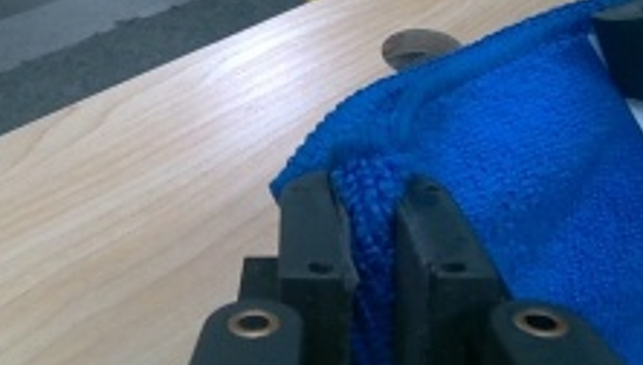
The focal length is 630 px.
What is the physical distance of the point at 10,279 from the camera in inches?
9.89

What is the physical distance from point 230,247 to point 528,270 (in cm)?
16.7

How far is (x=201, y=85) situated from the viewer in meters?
0.341

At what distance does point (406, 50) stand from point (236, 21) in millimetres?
1136

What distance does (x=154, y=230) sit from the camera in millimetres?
271

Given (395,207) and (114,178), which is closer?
(395,207)

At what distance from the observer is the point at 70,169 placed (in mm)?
295

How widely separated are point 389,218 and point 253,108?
244 mm

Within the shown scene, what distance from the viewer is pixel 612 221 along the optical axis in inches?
5.17

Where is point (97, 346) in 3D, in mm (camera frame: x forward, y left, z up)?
(232, 85, -62)

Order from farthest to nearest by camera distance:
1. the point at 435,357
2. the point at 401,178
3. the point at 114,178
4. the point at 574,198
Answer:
1. the point at 114,178
2. the point at 574,198
3. the point at 401,178
4. the point at 435,357

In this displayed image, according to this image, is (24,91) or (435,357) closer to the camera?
(435,357)

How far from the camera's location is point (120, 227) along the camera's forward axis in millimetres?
272

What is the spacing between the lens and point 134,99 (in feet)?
1.088

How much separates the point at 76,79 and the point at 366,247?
1.301m

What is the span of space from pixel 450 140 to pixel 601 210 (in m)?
0.041

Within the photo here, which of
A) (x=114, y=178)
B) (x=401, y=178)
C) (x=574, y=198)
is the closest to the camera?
(x=401, y=178)

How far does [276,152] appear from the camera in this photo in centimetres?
30.8

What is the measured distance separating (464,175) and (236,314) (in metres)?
0.055

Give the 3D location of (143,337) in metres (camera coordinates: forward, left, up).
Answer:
(0.236, 0.068, -0.059)

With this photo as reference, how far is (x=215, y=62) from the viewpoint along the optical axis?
0.356 metres

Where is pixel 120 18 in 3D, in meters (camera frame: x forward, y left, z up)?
(1.430, 0.464, 0.377)

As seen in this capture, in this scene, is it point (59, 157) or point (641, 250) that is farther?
point (59, 157)
